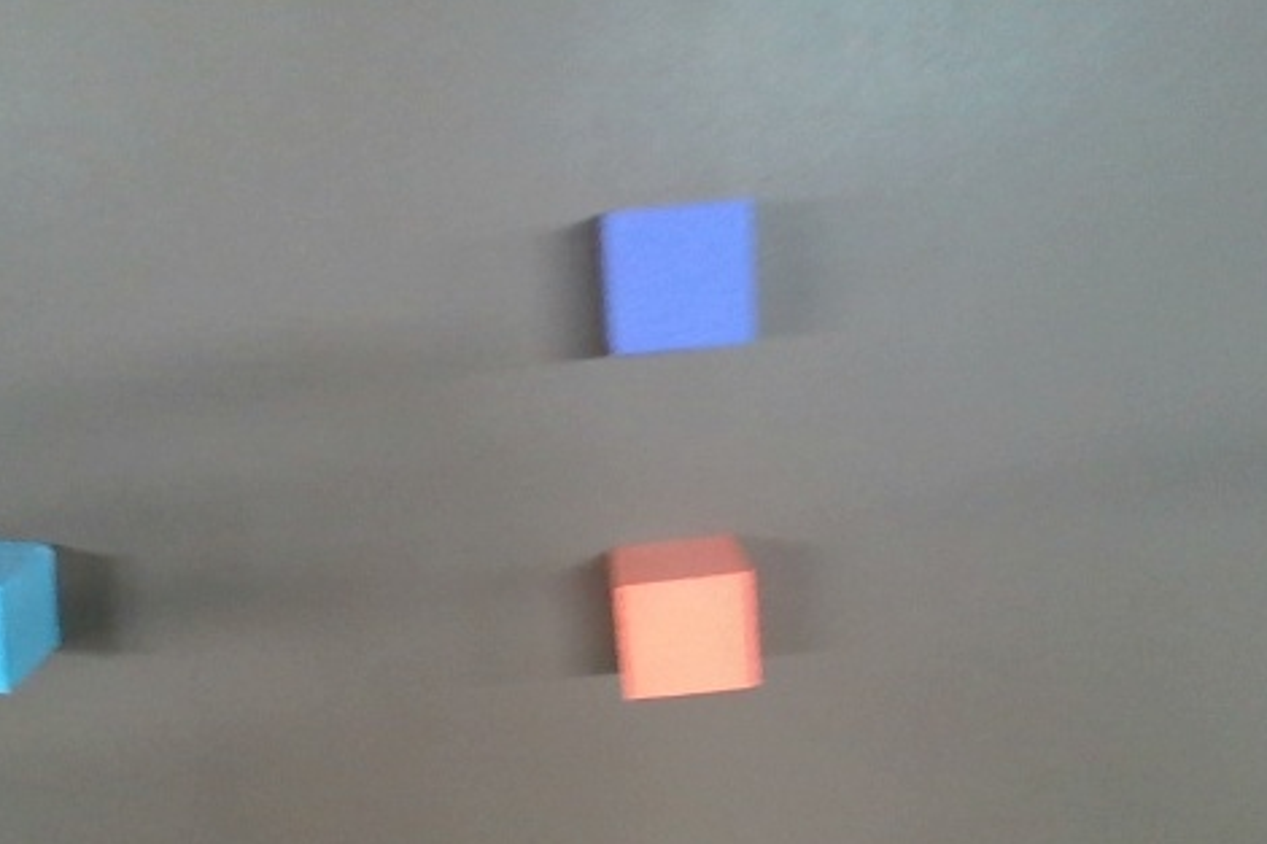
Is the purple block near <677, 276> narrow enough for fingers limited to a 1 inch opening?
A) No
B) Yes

A) No

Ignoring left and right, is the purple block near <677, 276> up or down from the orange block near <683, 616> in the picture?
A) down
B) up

B) up

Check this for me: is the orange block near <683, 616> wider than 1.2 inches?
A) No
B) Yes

B) Yes

